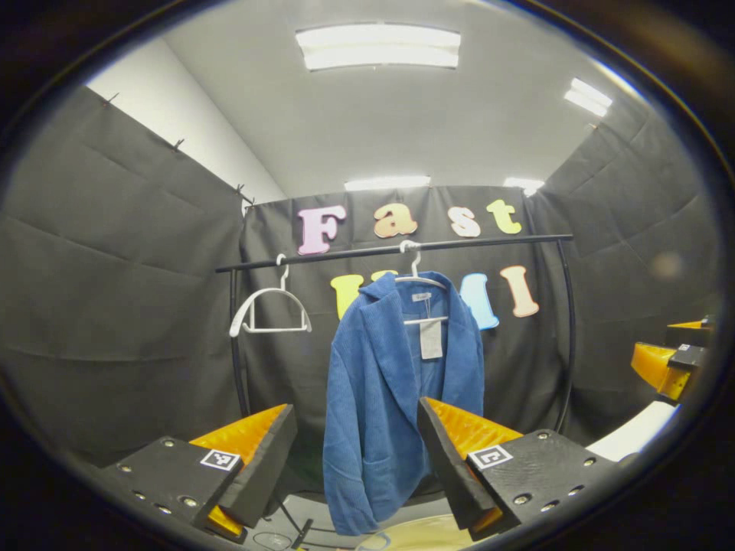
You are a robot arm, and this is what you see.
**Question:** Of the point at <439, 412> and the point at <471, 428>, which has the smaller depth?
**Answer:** The point at <471, 428>

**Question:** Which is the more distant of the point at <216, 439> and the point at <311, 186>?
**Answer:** The point at <311, 186>

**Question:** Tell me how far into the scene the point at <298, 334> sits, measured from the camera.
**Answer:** 104 cm

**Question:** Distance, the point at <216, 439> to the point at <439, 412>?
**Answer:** 12 cm

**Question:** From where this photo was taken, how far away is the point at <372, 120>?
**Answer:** 194 cm

